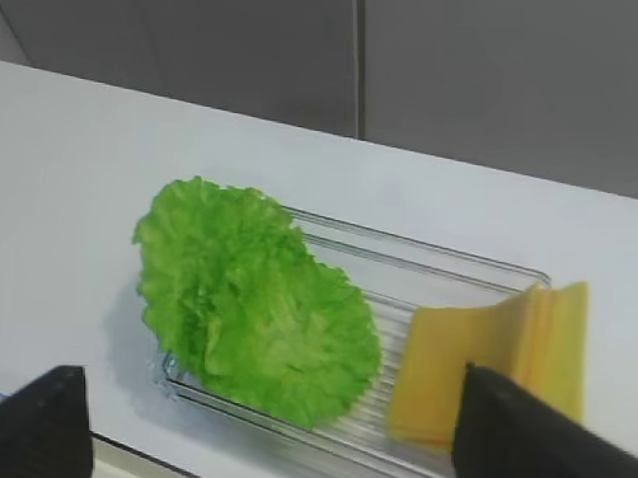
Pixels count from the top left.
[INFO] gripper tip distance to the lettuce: 26 cm
